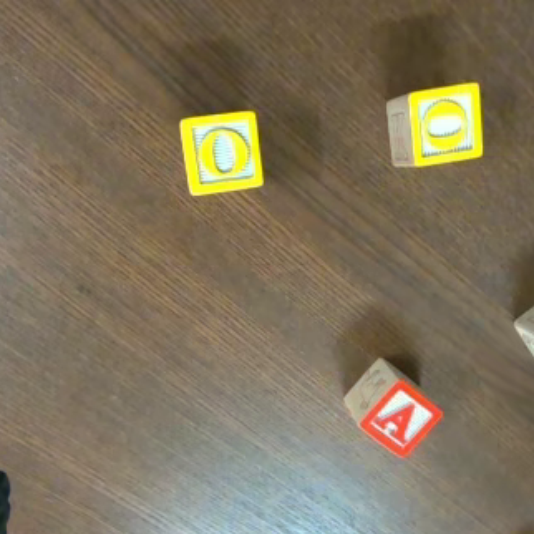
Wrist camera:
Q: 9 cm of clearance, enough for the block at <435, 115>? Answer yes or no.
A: yes
